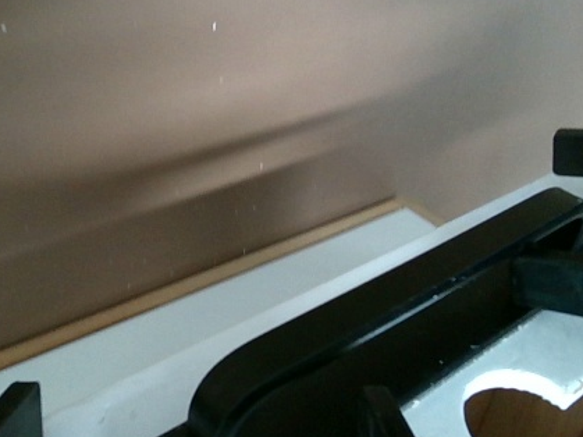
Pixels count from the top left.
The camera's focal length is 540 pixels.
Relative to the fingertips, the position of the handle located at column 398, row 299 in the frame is higher.
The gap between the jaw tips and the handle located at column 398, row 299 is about 67 millimetres.
